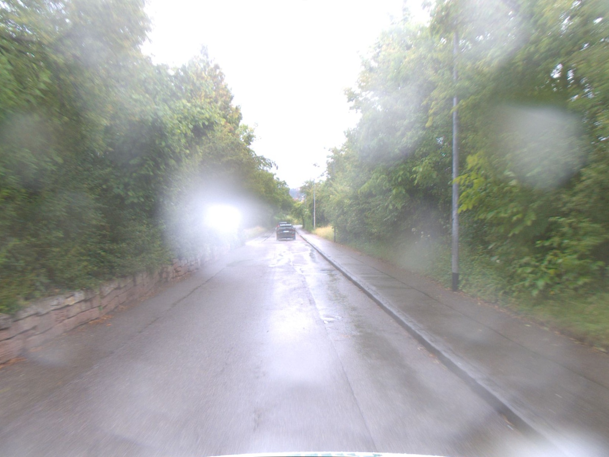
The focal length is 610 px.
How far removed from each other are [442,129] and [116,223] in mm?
7419

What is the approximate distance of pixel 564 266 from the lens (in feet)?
27.3

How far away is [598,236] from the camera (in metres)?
7.86

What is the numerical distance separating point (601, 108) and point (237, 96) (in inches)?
976

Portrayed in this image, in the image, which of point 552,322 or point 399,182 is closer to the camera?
point 552,322

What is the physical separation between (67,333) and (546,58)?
7720 millimetres

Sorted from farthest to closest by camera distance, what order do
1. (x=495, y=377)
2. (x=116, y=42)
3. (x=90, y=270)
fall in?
(x=90, y=270) → (x=116, y=42) → (x=495, y=377)

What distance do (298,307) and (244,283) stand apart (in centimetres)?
567

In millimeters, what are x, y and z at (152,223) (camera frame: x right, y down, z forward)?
(-3342, -109, 13488)

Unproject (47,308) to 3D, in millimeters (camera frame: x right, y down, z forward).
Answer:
(-3363, 995, 8021)

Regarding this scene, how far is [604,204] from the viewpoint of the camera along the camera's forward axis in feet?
25.7

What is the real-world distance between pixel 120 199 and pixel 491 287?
7.36m

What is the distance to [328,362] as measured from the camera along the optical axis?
7.07m

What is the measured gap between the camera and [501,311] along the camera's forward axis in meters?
9.74

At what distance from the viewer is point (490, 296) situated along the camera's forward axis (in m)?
10.9

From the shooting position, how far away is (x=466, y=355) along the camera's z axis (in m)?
6.86

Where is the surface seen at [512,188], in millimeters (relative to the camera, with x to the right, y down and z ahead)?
(3171, -575, 9357)

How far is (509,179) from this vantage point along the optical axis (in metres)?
10.6

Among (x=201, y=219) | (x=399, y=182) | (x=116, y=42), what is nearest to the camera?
(x=116, y=42)

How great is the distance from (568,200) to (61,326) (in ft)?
23.5

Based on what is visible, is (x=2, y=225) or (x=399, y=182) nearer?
(x=2, y=225)

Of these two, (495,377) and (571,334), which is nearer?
(495,377)

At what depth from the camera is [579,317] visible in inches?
292
